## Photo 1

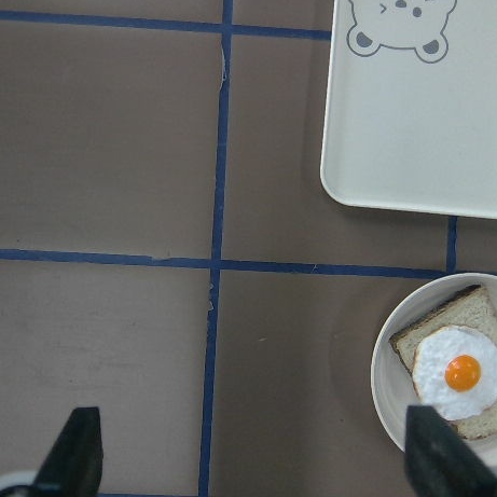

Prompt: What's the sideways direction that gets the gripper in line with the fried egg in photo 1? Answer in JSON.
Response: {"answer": "right"}

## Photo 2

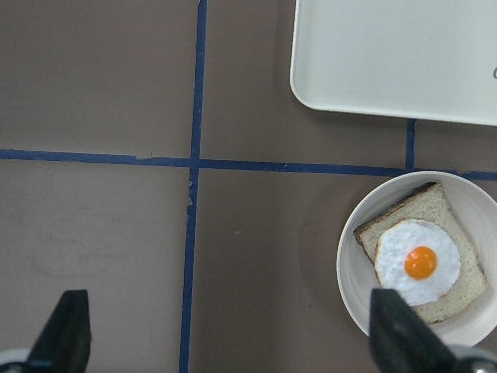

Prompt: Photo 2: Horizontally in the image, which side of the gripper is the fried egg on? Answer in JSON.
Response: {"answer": "right"}

